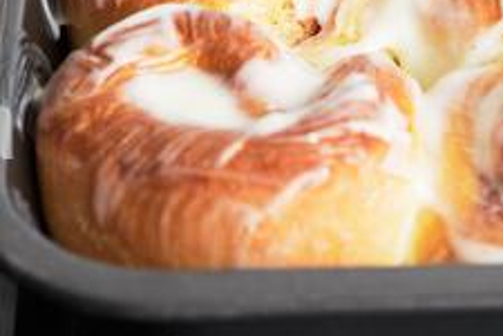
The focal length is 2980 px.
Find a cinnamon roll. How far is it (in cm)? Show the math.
Pixel: (231, 151)
Endpoints: (39, 128), (419, 182)
Apparent size = √((419 - 39)² + (182 - 128)²) = 384 px
True size ≈ 9.0 cm
Depth = focal length · true size / apparent size = 2980 · 9.0 / 384 = 69.8 cm
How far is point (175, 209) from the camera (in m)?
0.685
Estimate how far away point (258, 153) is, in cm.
69.0
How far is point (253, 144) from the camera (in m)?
0.692
